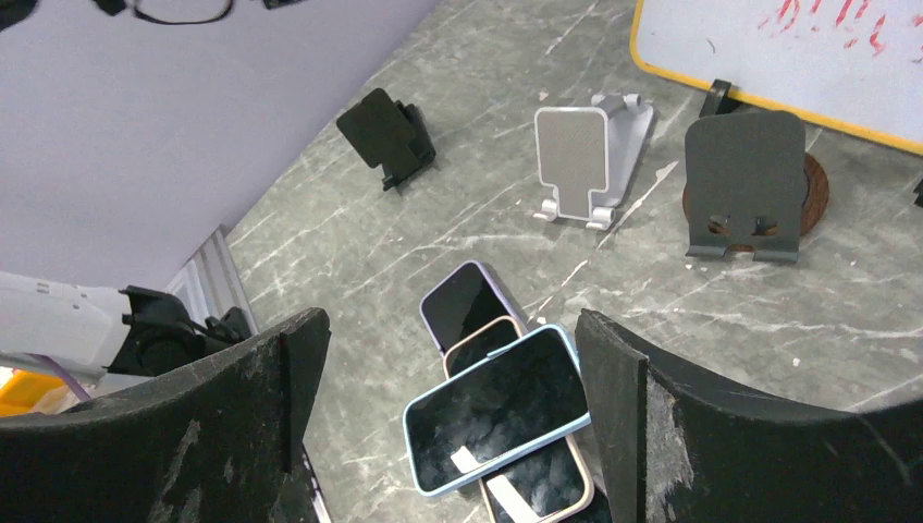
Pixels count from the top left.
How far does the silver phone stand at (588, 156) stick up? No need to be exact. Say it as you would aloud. eighty millimetres
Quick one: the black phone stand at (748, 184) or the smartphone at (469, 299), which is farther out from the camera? the smartphone
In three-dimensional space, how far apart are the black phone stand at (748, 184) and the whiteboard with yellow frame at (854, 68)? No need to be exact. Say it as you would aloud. one hundred millimetres
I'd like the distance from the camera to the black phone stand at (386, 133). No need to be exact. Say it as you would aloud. five hundred thirty millimetres
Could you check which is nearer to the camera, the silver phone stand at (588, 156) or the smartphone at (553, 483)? the smartphone
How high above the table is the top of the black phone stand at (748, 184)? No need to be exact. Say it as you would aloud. eighty-three millimetres
